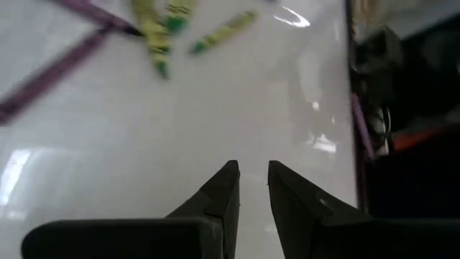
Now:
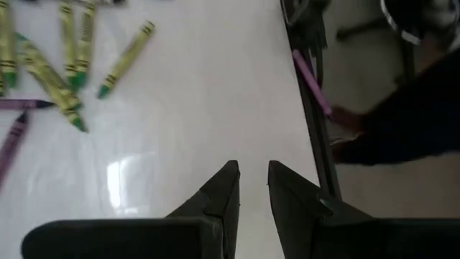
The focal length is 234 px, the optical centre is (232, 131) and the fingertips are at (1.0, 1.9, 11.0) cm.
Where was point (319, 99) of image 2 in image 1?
[365, 143]
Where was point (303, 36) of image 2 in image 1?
[368, 85]
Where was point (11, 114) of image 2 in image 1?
[91, 23]
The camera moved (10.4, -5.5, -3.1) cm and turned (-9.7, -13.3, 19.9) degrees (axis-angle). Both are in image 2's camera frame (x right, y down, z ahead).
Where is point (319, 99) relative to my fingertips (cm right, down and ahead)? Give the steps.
Same point in image 1: (365, 143)
Lens distortion: small
Without the rotation = (365, 143) rotated by (9.7, 13.3, -19.9) degrees = (441, 35)
Shift in x = 441 - 319 = 122 px
Pixels from centre = 441 - 232 = 209 px
Depth = (focal length * move right - pixels from centre * move ahead) / shift = (234 * 10.4 - 209 * (-3.1)) / 122 = (2433.6 - (-647.9)) / 122 = 3081.5 / 122 = 25.3 cm
Right of the camera = (x - centre x) * depth / focal length = (319 - 232) * 25.3 / 234 = 9.4 cm
Down from the camera = (y - centre y) * depth / focal length = (99 - 131) * 25.3 / 234 = -3.5 cm
From the fingertips = (right, down, depth) - fingertips = (9.4, -3.5, 25.3) - (1.0, 1.9, 11.0) = (8.4, -5.4, 14.3) cm
Between the fingers? no
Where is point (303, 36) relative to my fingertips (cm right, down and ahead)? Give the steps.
Same point in image 1: (368, 85)
Lens distortion: small
Without the rotation = (368, 85) rotated by (9.7, 13.3, -19.9) degrees = (427, -38)
Shift in x = 427 - 303 = 124 px
Pixels from centre = 427 - 232 = 195 px
Depth = (focal length * move right - pixels from centre * move ahead) / shift = (234 * 10.4 - 195 * (-3.1)) / 124 = (2433.6 - (-604.5)) / 124 = 3038.1 / 124 = 24.5 cm
Right of the camera ~ 7.5 cm
Down from the camera ~ -10.1 cm
From the fingertips = (right, down, depth) - fingertips = (7.5, -10.1, 24.5) - (1.0, 1.9, 11.0) = (6.5, -12.0, 13.5) cm
Between the fingers? no
